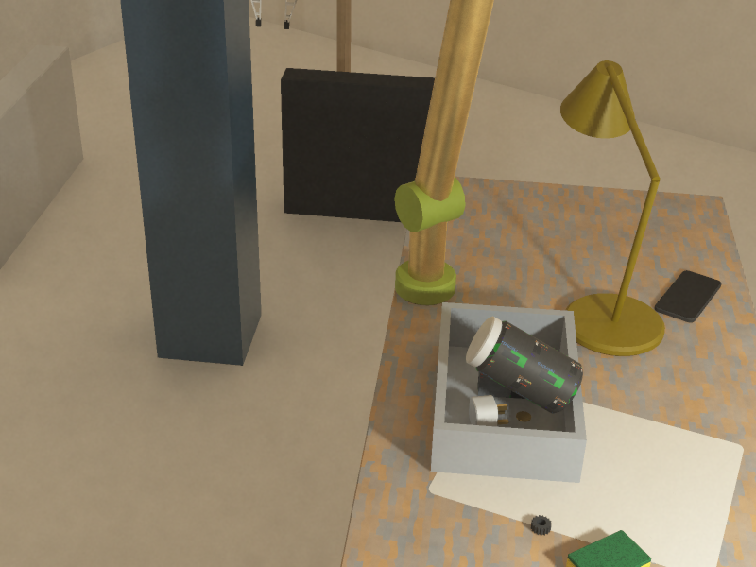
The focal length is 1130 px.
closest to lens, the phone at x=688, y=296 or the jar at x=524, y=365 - the jar
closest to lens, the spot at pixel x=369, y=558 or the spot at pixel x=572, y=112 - the spot at pixel x=369, y=558
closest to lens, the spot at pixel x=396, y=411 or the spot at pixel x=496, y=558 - the spot at pixel x=496, y=558
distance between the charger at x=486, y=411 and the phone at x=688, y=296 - 0.5 m
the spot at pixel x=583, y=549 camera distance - 1.4 m
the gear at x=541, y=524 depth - 1.4 m
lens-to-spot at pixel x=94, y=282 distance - 3.5 m
